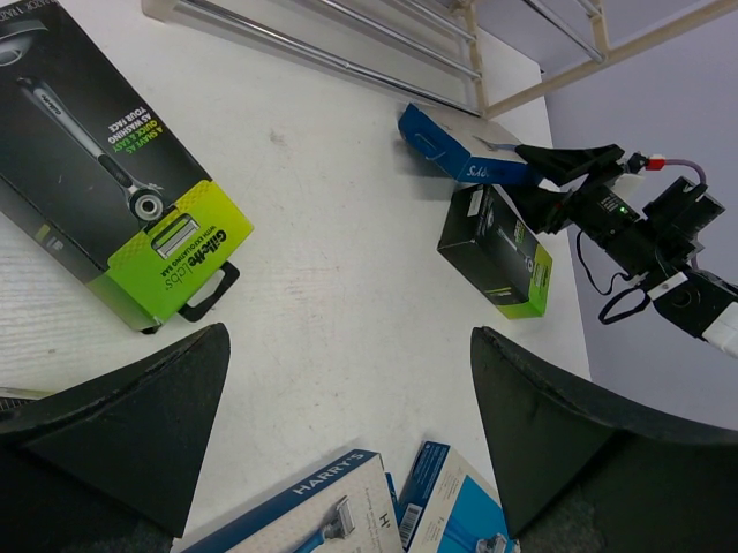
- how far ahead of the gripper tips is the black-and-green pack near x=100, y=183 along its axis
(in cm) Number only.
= 12.8
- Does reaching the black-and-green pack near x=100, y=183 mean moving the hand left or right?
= left
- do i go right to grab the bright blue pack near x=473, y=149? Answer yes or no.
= Yes.
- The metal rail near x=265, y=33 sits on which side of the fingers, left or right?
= left
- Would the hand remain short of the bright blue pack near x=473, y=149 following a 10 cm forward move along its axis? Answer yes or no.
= Yes.
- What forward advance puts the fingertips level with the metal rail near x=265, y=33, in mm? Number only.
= 346
